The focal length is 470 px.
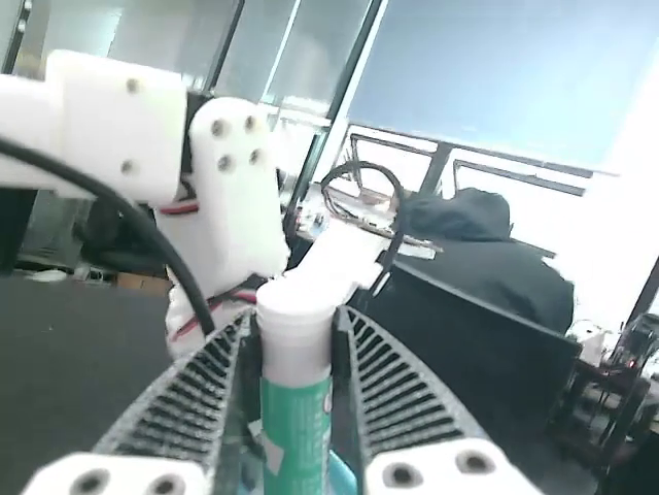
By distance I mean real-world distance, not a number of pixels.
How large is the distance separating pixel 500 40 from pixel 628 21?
55.3 centimetres

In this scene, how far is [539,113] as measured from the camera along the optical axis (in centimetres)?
216.2

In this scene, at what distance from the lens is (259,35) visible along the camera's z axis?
2793 millimetres

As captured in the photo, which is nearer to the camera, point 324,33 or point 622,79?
point 622,79

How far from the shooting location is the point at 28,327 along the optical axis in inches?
18.50

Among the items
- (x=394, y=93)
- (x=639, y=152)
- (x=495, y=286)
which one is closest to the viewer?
(x=495, y=286)

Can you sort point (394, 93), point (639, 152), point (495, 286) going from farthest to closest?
point (394, 93), point (639, 152), point (495, 286)

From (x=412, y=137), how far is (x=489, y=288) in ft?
6.19

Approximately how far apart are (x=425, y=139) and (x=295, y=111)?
2.942 feet

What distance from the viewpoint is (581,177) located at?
201.5cm

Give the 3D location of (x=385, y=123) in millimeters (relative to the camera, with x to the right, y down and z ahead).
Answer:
(359, -697, 2717)

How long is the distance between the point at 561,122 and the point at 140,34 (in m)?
2.09

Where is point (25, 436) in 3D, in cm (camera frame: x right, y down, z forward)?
(-21.4, 13.8, 33.5)

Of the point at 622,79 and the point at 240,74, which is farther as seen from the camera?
the point at 240,74

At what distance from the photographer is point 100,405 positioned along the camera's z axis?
0.40 meters

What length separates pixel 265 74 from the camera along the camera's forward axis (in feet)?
9.37

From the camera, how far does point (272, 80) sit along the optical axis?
2878 millimetres

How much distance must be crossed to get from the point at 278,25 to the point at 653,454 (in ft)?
8.96

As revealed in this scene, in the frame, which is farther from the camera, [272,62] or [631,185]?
[272,62]

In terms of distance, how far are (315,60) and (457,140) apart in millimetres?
1123

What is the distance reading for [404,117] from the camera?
2.64 metres

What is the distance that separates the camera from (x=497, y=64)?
2325 mm

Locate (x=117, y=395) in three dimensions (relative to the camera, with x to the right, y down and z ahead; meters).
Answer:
(-0.185, 0.137, 0.423)
